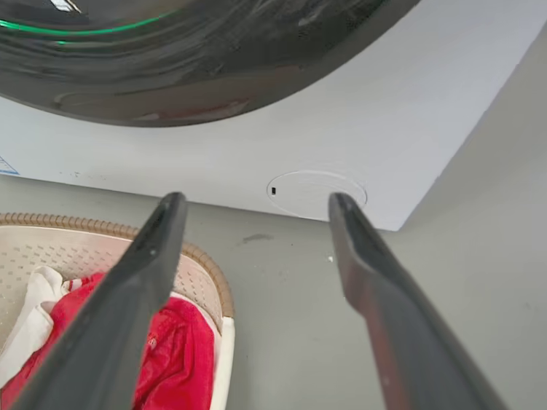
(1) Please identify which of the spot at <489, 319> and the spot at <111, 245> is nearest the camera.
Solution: the spot at <111, 245>
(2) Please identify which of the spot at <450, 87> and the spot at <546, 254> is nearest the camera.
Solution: the spot at <450, 87>
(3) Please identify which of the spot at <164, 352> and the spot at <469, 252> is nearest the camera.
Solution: the spot at <164, 352>
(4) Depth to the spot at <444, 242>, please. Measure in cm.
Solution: 50.2 centimetres
